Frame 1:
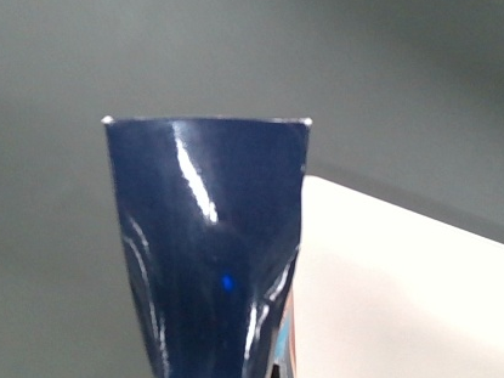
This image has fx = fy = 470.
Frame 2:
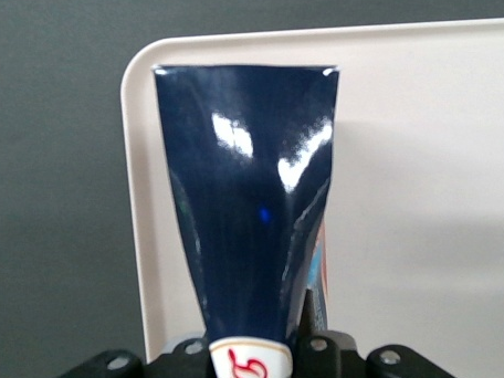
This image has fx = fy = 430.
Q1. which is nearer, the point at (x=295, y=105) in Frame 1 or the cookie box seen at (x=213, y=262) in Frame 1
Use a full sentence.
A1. The nearer to the camera, of the point at (x=295, y=105) in Frame 1 and the cookie box seen at (x=213, y=262) in Frame 1, is the cookie box seen at (x=213, y=262) in Frame 1.

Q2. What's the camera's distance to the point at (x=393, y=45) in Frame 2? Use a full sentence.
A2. Seen from the camera, the point at (x=393, y=45) in Frame 2 lies at a depth of 23 centimeters.

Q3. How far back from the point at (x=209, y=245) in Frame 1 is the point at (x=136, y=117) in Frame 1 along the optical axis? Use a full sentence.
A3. The depth gap between the point at (x=209, y=245) in Frame 1 and the farther point at (x=136, y=117) in Frame 1 is 36 centimeters.

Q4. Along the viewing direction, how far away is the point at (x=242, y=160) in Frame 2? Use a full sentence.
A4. The image puts the point at (x=242, y=160) in Frame 2 at a depth of 10 centimeters.

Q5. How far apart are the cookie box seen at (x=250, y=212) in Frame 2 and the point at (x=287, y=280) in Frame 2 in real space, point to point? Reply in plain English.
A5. Straight-line distance, the cookie box seen at (x=250, y=212) in Frame 2 to the point at (x=287, y=280) in Frame 2: 2 centimeters.

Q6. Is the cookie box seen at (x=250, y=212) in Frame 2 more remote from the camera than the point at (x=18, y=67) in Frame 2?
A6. No

